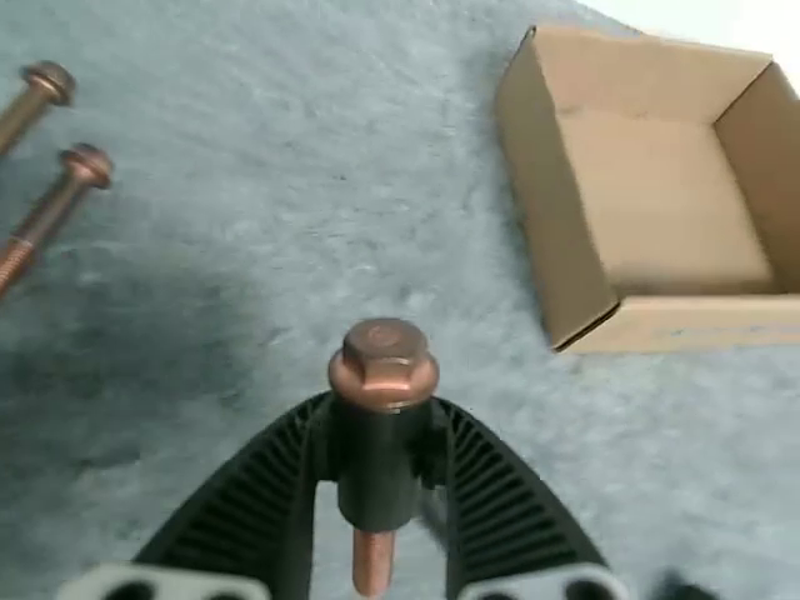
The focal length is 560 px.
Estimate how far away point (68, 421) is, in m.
0.19
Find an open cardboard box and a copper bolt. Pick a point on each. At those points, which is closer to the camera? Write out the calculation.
Open cardboard box: pixel (650, 188), depth: about 31.9 cm
Copper bolt: pixel (384, 363), depth: about 10.0 cm
Compare the depths: 10.0 < 31.9
Closer: copper bolt
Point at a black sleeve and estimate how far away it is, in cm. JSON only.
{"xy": [378, 480], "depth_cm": 11.2}
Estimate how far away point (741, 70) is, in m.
0.32
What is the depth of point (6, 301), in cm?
20.3
